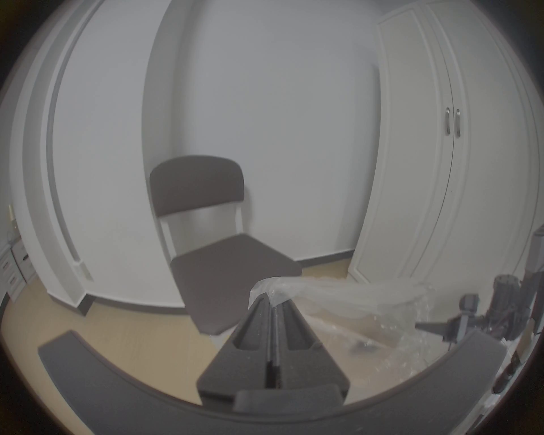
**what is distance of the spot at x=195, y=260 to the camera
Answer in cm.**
49.2 centimetres

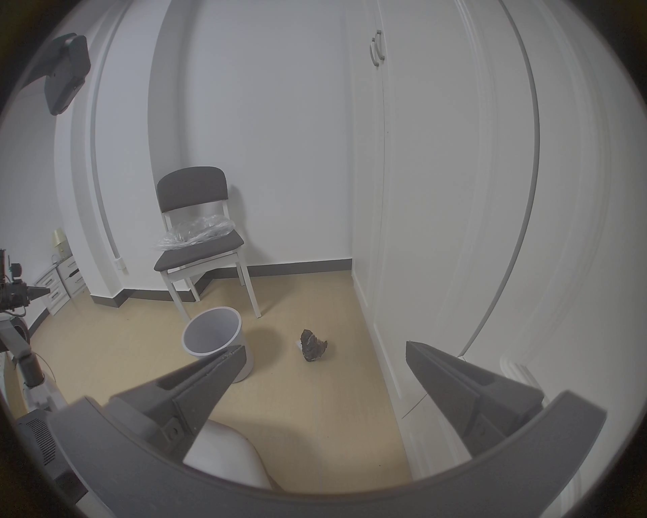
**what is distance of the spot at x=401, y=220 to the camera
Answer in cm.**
38.6 centimetres

